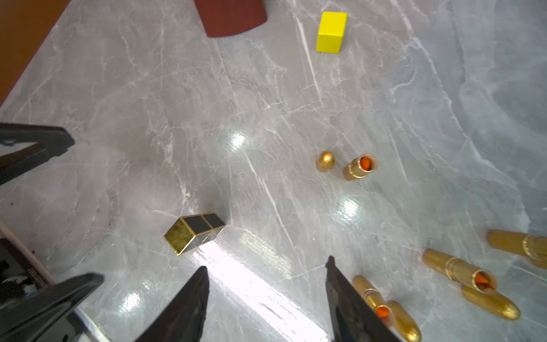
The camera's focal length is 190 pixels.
* **the spot at column 104, row 315 distance from lens (centimeters):** 25.0
* **dist the spot at column 308, row 48 to the spot at column 472, row 33 (centimeters):** 19.5
* **distance camera to the spot at column 472, row 33 (centimeters):** 23.1
* **the spot at column 430, row 190 ↔ the spot at column 104, row 315 distance (centimeters):** 42.5
* **depth reading for the spot at column 308, row 48 (centimeters):** 26.2
* **viewer distance to the spot at column 240, row 287 (centimeters):** 22.7
* **depth of the spot at column 430, row 190 (centimeters):** 21.2
